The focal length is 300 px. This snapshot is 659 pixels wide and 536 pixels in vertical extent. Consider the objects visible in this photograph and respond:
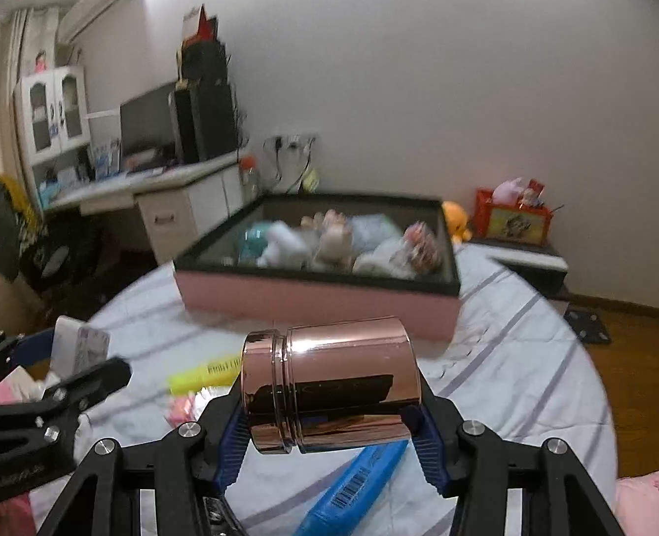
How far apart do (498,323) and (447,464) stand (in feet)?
0.771

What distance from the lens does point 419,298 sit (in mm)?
234

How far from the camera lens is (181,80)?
103.2 cm

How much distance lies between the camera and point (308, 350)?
94 millimetres

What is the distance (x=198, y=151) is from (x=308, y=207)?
0.968m

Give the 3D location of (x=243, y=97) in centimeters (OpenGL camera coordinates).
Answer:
(-42.2, 86.3, -131.5)

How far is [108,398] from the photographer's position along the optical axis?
0.194m

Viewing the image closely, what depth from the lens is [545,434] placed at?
0.149m

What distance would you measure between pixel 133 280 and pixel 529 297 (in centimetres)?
221.4

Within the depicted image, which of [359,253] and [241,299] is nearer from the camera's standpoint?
[241,299]

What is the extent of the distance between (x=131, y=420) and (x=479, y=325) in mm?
312

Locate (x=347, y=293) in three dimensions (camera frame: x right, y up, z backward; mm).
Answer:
(15, -21, -249)

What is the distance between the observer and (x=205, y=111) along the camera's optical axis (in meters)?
1.113

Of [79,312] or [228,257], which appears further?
[79,312]

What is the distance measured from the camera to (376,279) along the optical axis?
0.238 m

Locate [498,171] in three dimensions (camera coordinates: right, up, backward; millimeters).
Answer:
(763, 455, -1181)

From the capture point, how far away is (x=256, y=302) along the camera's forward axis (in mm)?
279

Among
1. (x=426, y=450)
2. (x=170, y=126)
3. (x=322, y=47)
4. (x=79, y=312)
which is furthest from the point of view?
(x=79, y=312)

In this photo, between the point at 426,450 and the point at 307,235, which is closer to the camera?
the point at 426,450

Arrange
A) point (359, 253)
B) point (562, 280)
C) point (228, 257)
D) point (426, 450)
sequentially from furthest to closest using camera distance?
1. point (562, 280)
2. point (228, 257)
3. point (359, 253)
4. point (426, 450)

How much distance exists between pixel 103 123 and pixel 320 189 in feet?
5.770

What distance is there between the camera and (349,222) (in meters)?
0.392

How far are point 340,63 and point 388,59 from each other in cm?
21.3
